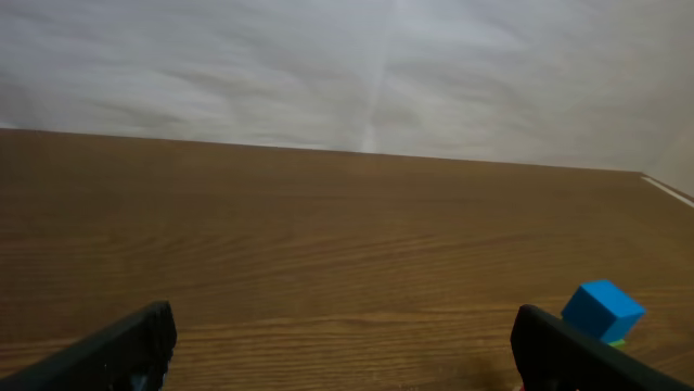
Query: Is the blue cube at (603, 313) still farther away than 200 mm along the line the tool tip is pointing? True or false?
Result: False
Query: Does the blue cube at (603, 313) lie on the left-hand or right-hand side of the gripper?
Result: Right
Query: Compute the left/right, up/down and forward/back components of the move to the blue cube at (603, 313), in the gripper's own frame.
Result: Right by 203 mm, down by 134 mm, forward by 151 mm
